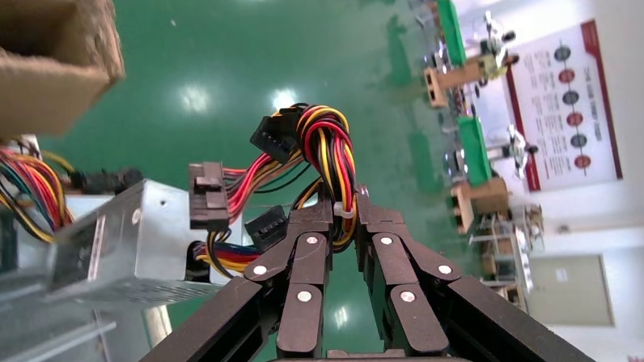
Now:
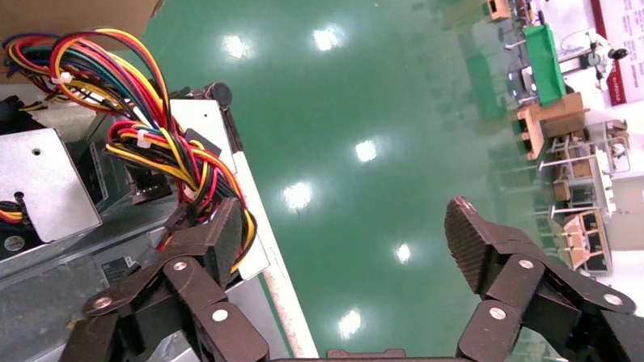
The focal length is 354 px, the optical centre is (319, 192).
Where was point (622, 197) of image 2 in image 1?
[539, 275]
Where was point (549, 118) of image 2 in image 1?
[478, 197]
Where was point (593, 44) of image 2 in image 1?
[512, 138]
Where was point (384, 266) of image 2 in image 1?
hidden
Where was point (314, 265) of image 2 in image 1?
hidden
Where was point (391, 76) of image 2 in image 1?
hidden
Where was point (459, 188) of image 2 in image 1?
hidden
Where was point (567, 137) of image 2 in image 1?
[494, 215]
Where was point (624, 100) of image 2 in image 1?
[539, 188]
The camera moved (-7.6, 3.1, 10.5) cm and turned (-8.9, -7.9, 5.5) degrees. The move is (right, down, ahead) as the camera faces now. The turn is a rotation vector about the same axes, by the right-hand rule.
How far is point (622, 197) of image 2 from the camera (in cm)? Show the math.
In image 1: (539, 275)
Lens distortion: small
Without the rotation = (539, 275) rotated by (8.9, 7.9, -5.5) degrees = (613, 199)
Shift in x = 613 - 622 = -9 px, too small to triangulate
Depth ≈ 566.7 cm
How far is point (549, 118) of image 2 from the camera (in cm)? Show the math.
In image 1: (478, 197)
Lens distortion: small
Without the rotation = (478, 197) rotated by (8.9, 7.9, -5.5) degrees = (541, 121)
Shift in x = 541 - 549 = -8 px, too small to triangulate
Depth ≈ 522.9 cm
